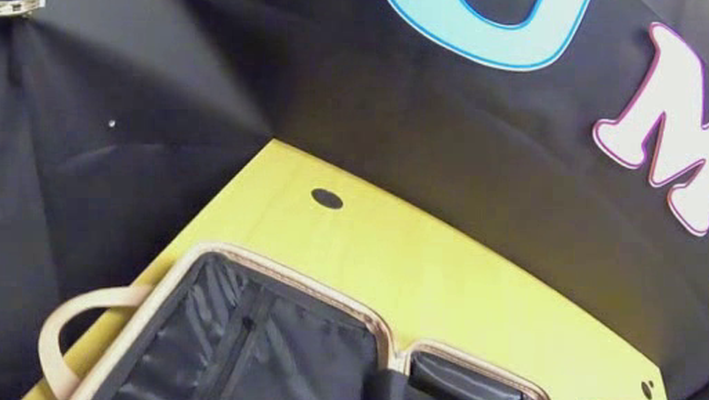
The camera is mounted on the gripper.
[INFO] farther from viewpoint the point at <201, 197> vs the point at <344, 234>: the point at <201, 197>
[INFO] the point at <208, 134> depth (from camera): 761 millimetres
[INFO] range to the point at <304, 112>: 772 millimetres
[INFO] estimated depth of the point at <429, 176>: 802 millimetres
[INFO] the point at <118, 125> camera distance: 638 millimetres
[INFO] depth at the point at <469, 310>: 676 millimetres
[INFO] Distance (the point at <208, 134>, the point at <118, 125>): 168 millimetres
